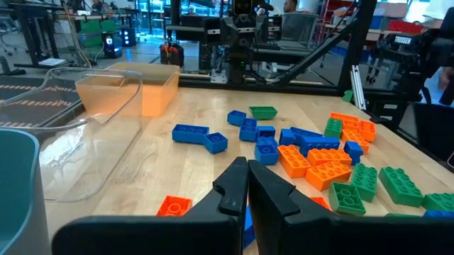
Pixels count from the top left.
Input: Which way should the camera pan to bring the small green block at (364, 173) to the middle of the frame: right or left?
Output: Right
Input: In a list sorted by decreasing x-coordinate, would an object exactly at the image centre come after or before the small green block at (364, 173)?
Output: After
